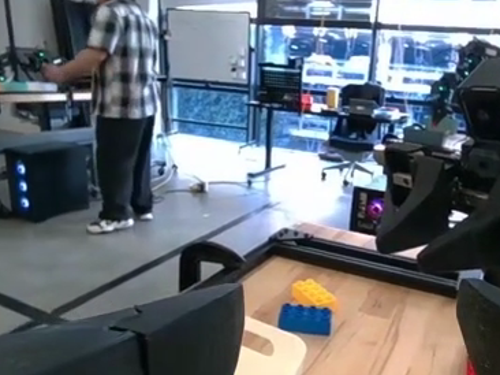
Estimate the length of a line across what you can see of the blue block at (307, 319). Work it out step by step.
True size ≈ 6.5 cm
Edges: (278, 316), (331, 323)
Size in pixels = √((331 − 278)² + (323 − 316)²) = 53 px
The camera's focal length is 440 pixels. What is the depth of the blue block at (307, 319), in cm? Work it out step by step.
Depth = focal length × true size / size in pixels = 440 × 6.5 / 53 = 54.0 cm
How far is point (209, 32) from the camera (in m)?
4.753
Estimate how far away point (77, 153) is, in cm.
332.5
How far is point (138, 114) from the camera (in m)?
2.674
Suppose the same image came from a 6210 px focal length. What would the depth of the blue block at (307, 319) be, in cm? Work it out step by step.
Depth = focal length × true size / size in pixels = 6210 × 6.5 / 53 = 761.6 cm
